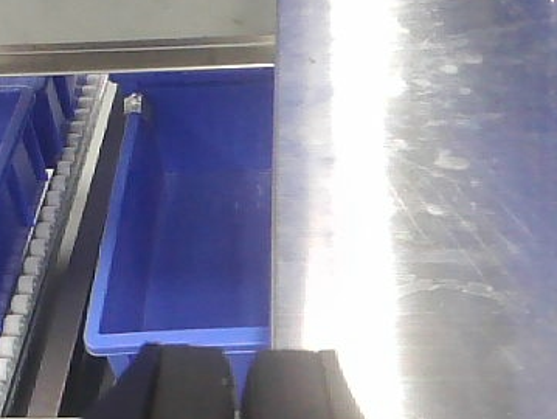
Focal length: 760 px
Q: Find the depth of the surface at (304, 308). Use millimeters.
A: Relative to the camera, the surface at (304, 308) sits at a depth of 262 mm.
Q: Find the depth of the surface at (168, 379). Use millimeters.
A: Relative to the camera, the surface at (168, 379) sits at a depth of 112 mm.
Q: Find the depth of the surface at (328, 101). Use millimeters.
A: Relative to the camera, the surface at (328, 101) sits at a depth of 375 mm.
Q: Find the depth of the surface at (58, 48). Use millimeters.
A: Relative to the camera, the surface at (58, 48) sits at a depth of 618 mm.
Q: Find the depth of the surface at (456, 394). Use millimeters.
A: Relative to the camera, the surface at (456, 394) sits at a depth of 234 mm.
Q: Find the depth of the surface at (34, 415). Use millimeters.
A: Relative to the camera, the surface at (34, 415) sits at a depth of 859 mm.
